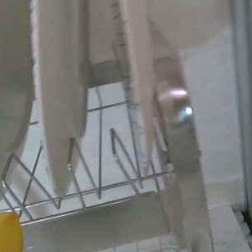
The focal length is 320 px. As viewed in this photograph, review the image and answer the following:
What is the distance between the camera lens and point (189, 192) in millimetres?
225

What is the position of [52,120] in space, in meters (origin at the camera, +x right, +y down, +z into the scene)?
(-0.034, -0.003, 0.152)

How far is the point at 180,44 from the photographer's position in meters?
0.448

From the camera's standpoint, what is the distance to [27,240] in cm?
17.3

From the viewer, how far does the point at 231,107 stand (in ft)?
1.654

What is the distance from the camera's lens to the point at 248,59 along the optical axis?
43.3cm

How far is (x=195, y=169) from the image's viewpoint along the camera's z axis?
0.217 m

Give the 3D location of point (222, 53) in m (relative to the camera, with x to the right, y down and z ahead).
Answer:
(0.140, -0.105, 0.458)

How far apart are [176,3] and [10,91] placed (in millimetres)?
271

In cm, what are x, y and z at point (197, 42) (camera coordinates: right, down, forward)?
(10.2, -11.9, 44.7)

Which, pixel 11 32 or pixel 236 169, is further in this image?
pixel 236 169

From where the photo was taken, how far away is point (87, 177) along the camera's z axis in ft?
1.823

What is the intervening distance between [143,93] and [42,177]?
0.437 m

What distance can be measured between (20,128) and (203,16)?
0.294 meters

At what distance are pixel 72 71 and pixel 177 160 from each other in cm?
9.1

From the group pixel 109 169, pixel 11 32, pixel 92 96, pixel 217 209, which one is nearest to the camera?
pixel 11 32

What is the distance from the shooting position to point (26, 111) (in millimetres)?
279

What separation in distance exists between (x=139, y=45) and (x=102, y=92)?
13.38 inches

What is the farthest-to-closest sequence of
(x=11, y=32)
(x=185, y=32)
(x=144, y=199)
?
(x=185, y=32) > (x=11, y=32) > (x=144, y=199)

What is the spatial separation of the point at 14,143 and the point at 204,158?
0.377 meters

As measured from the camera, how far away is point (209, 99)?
1.625 feet

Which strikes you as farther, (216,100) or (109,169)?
(109,169)

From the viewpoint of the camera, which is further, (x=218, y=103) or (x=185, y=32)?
(x=218, y=103)
